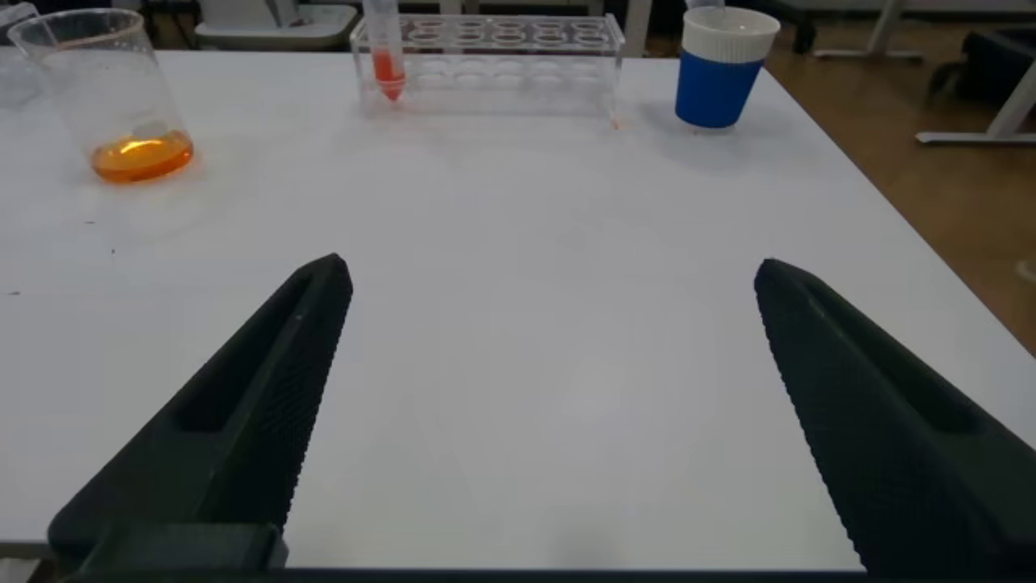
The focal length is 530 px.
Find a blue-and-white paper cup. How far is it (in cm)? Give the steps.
Pixel: (729, 39)
Edge pixels: (679, 64), (758, 71)
Apparent size = √((758 - 679)² + (71 - 64)²) = 79 px
Real size ≈ 6.5 cm
Distance from the camera = focal length · real size / apparent size = 530 · 6.5 / 79 = 43.6 cm
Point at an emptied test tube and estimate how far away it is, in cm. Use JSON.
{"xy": [390, 42], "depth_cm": 45.8}
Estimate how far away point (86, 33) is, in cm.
38.5
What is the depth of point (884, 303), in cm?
32.4
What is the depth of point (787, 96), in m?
0.54
